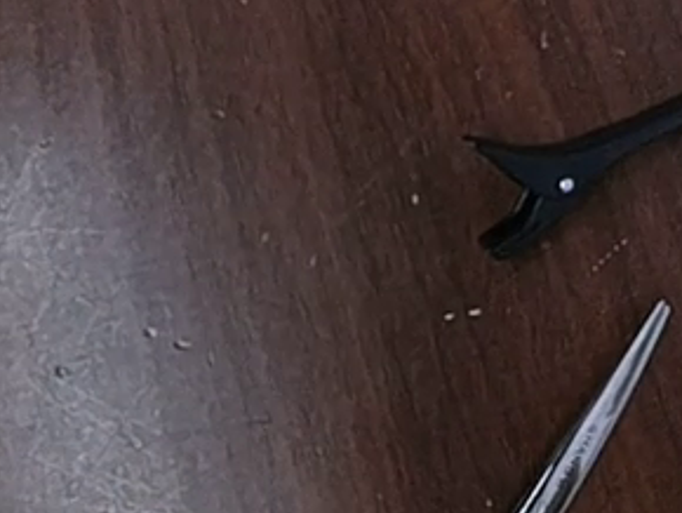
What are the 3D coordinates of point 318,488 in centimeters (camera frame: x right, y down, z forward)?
(-0.6, 5.2, 17.5)

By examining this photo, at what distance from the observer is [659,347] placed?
176 mm

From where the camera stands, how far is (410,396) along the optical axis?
17.6 cm

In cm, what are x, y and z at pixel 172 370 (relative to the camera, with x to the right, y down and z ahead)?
(-3.8, 2.6, 17.7)

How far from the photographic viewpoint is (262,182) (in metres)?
0.179

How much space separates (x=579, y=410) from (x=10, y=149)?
0.484 feet

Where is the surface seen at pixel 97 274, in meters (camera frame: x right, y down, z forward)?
(-0.056, 0.004, 0.178)

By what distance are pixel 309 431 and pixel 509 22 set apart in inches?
4.16

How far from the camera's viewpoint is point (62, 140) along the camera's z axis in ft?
0.592

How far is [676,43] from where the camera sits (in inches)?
7.09

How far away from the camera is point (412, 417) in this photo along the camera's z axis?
0.578 feet

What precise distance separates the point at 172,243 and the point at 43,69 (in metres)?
0.054

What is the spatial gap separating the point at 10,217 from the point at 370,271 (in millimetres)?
86

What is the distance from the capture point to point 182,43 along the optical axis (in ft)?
0.594

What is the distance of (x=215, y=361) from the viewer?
0.177m

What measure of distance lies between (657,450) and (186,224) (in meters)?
0.122

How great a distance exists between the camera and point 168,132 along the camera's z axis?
7.09 inches
